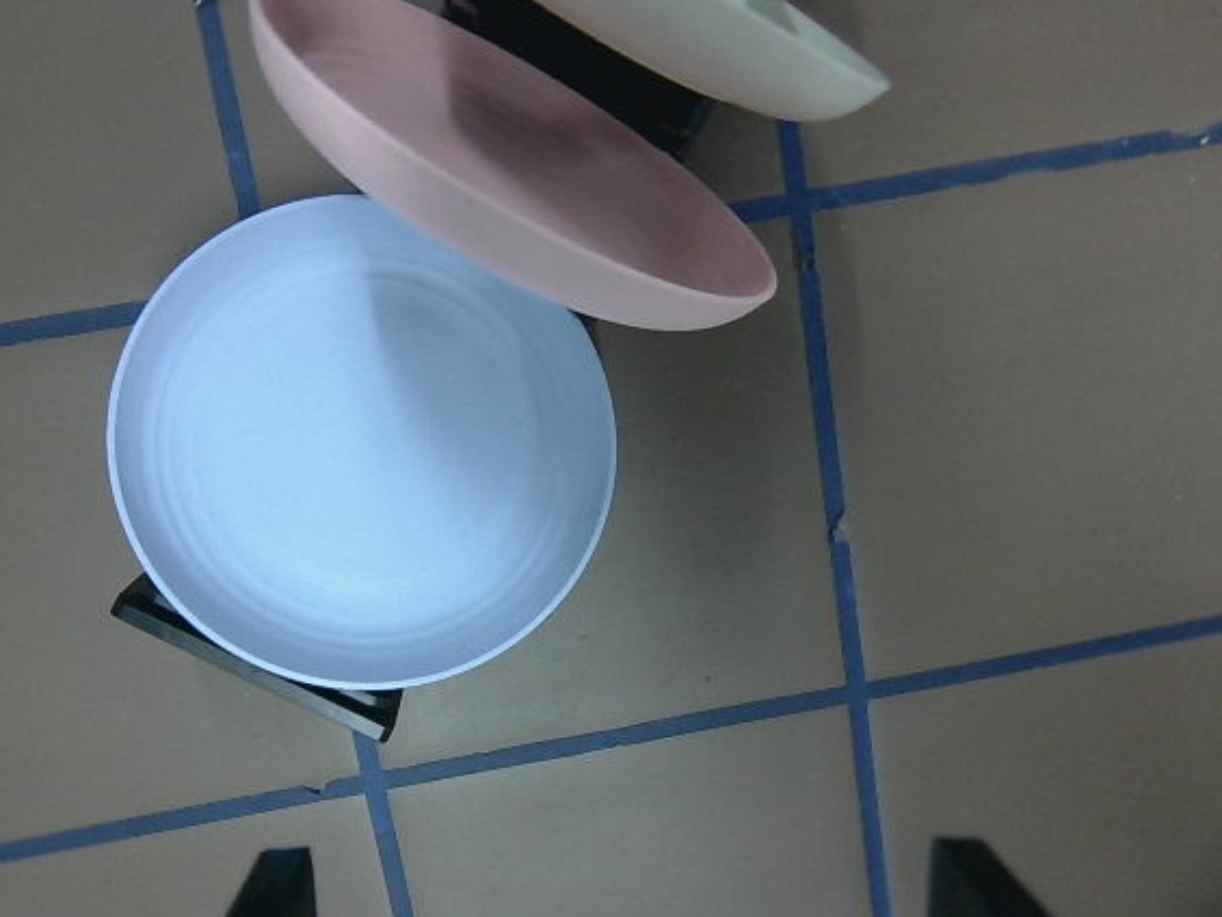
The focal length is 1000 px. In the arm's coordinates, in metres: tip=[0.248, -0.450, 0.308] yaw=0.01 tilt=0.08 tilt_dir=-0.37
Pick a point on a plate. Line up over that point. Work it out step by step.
Plate: at (364, 431)
Where the gripper would land: (525, 558)
Error right in the picture ≈ -0.066 m
Error up in the picture ≈ 0.055 m
Picture right, in the arm's axes = (cos(yaw), sin(yaw)) = (cos(0.01), sin(0.01)) = (1.000, 0.010)
Picture up, in the arm's axes = (-sin(yaw), cos(yaw)) = (-0.010, 1.000)
Move = error right * picture right + error up * picture up = -0.066 * (1.000, 0.010) + 0.055 * (-0.010, 1.000) = (-0.067, 0.054) m
New position = tip + move = (0.248, -0.450) + (-0.067, 0.054) = (0.181, -0.396) m
Length of the move = sqrt((-0.067)^2 + 0.054^2) = 0.086 m
Lined up before moving (within 0.02 m)? 0.086 >= 0.02, so no
